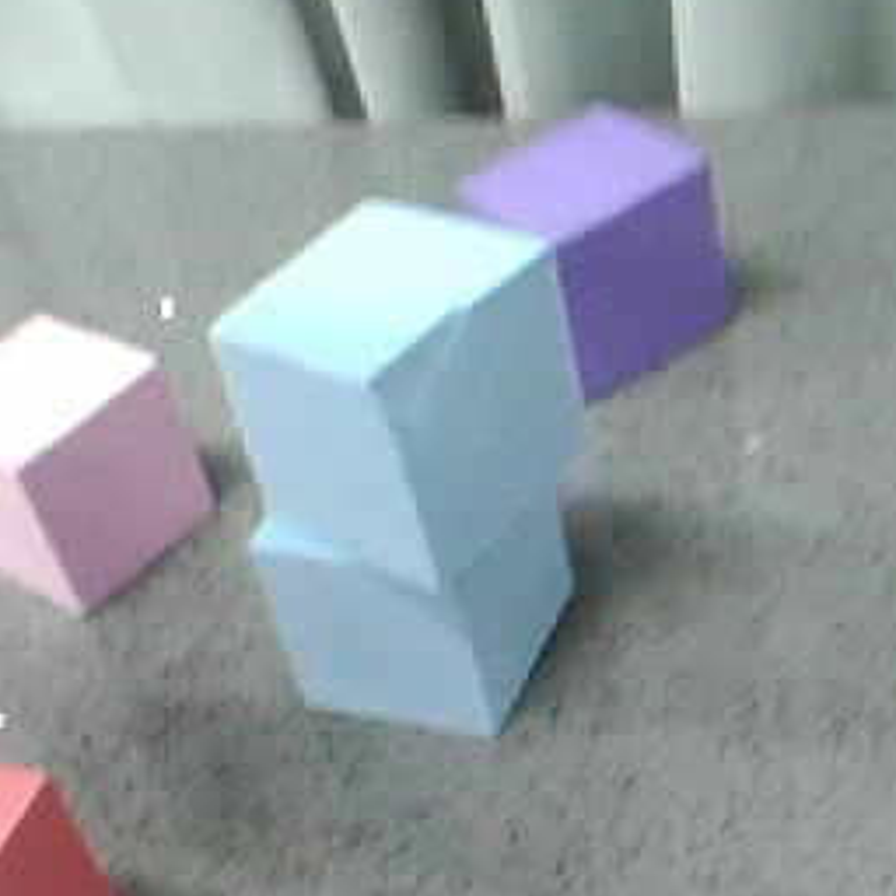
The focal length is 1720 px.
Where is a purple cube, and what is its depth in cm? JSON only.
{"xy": [610, 187], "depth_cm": 53.4}
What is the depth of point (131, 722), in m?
0.498
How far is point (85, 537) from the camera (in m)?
0.527
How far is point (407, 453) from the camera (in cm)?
38.7
